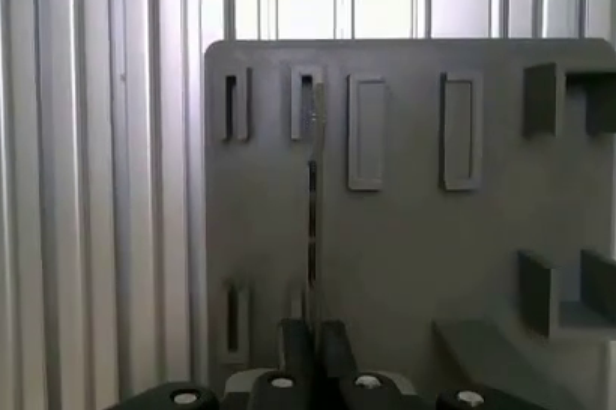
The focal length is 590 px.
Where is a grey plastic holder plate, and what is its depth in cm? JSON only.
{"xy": [469, 162], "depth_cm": 29.2}
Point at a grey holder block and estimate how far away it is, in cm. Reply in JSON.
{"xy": [600, 314], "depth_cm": 28.0}
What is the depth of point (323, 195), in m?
0.303
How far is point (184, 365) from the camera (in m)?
0.320
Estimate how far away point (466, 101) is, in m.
0.291
